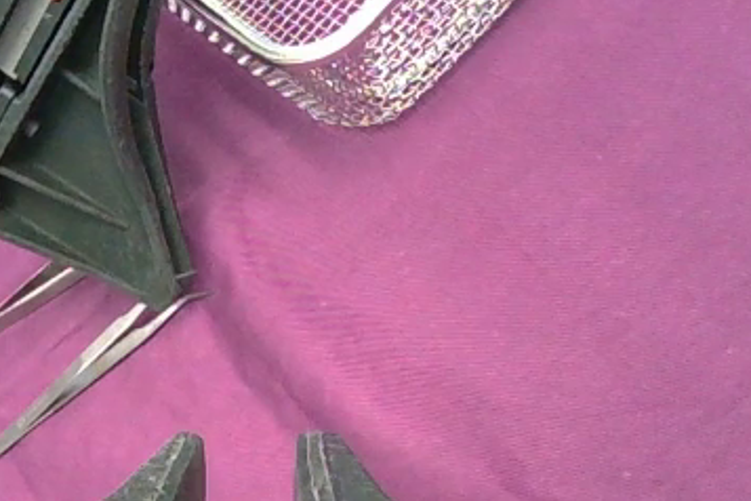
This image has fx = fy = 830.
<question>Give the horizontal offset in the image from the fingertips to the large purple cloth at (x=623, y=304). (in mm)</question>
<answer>right by 117 mm</answer>
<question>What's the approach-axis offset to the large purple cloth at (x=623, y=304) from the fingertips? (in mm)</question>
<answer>99 mm</answer>
